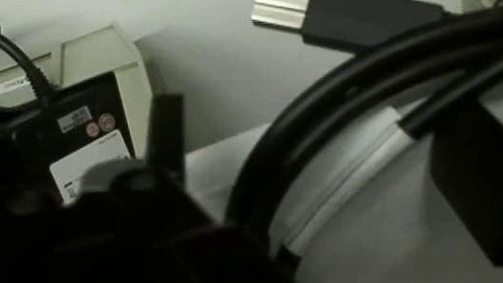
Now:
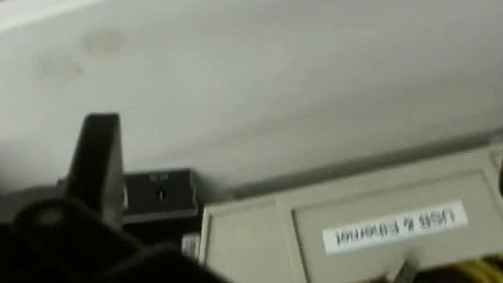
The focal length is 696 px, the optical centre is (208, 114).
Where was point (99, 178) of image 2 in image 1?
on the gripper
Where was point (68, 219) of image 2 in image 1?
on the gripper
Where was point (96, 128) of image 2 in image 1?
on the gripper
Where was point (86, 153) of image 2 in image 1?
on the gripper
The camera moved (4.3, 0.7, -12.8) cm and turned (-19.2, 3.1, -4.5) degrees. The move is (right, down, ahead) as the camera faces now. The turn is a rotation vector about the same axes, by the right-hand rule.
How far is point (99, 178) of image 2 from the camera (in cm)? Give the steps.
Same point in image 1: it moves with the camera, so can't triangulate
Depth ~ 12.9 cm
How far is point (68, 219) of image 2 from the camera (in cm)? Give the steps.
Same point in image 1: it moves with the camera, so can't triangulate
Depth ~ 11.3 cm
